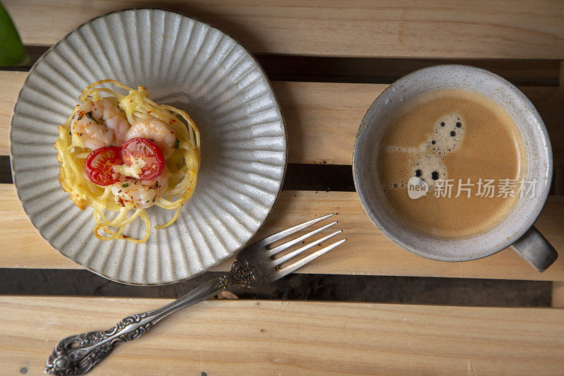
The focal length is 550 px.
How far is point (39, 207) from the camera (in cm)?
32.6
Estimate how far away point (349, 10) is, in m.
0.329
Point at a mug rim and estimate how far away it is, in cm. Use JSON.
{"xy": [492, 231], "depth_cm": 31.1}
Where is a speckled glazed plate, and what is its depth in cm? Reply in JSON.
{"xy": [177, 83], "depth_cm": 32.5}
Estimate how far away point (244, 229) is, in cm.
32.6
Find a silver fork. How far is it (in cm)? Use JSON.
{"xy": [241, 273], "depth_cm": 33.9}
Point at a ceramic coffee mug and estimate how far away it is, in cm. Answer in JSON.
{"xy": [515, 217], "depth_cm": 30.6}
